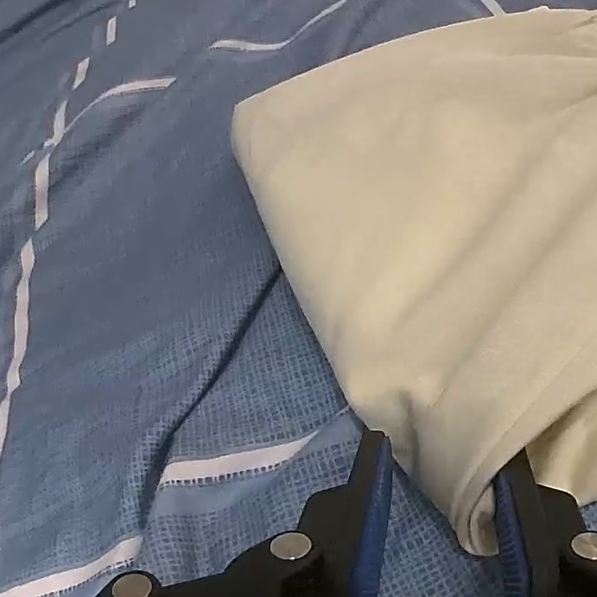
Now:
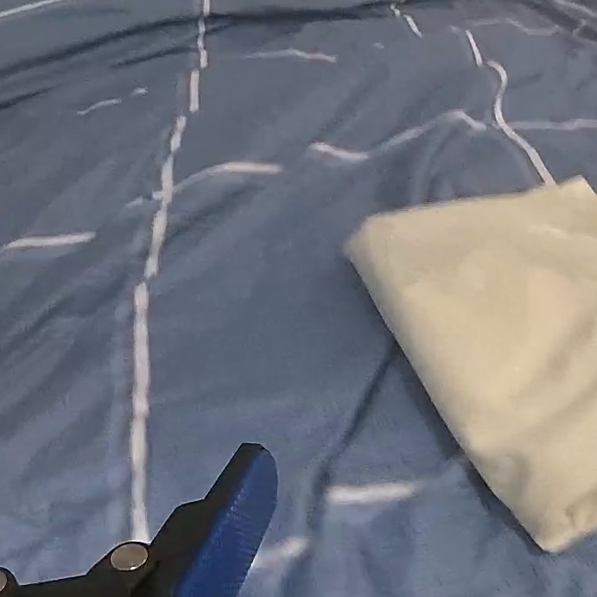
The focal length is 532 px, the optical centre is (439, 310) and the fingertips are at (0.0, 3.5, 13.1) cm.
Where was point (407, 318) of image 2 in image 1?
[273, 212]
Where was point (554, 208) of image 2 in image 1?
[484, 33]
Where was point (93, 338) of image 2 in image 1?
out of view
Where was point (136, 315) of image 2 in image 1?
[21, 279]
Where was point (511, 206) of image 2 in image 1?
[425, 42]
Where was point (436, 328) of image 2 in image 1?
[301, 218]
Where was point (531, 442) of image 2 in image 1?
[429, 371]
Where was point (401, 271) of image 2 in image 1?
[263, 150]
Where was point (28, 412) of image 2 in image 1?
out of view
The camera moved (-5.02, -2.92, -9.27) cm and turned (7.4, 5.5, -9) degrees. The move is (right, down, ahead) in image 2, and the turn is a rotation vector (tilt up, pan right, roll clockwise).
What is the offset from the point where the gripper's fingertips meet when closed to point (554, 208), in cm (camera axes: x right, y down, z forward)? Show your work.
Same point in image 1: (484, 33)
Lens distortion: too large to triangulate
Estimated depth: about 34.0 cm
Right of the camera: about 7.5 cm
Down from the camera: about -6.7 cm
From the fingertips = (right, down, depth) - fingertips = (7.5, -6.7, 34.0) - (0.0, 3.5, 13.1) = (7.5, -10.2, 20.9) cm
Would the fingertips close on that exact spot? no
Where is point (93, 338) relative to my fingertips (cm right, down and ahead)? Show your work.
Same point in image 1: out of view, so can't triangulate
Estimated depth: about 26.7 cm
Right of the camera: about -20.6 cm
Down from the camera: about 1.6 cm
From the fingertips = (right, down, depth) - fingertips = (-20.6, 1.6, 26.7) - (0.0, 3.5, 13.1) = (-20.6, -1.9, 13.6) cm
Would the fingertips close on that exact spot? no
